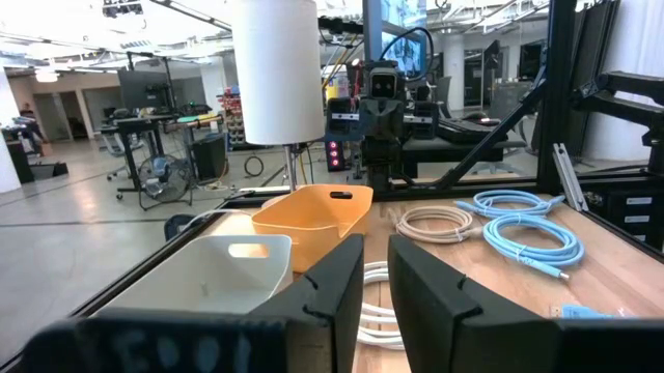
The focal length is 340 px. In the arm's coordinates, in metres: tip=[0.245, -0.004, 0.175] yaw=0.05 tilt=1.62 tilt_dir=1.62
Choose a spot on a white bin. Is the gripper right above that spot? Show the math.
White bin: at (205, 280)
Spot straight below the gripper: below the image
Error right in the image ≈ -0.185 m
Error up in the image ≈ 0.259 m
Image right, in the arm's axes = (cos(yaw), sin(yaw)) = (cos(0.05), sin(0.05)) = (0.999, 0.050)
Image up, in the arm's axes = (-sin(yaw), cos(yaw)) = (-0.050, 0.999)
Move = error right · image right + error up · image up = -0.185 · (0.999, 0.050) + 0.259 · (-0.050, 0.999) = (-0.198, 0.249) m
Target = tip + move = (0.245, -0.004) + (-0.198, 0.249) = (0.047, 0.245) m
Distance to move = √((-0.198)² + 0.249²) = 0.318 m
Lined up (within 0.02 m)? 0.318 ≥ 0.02, so no
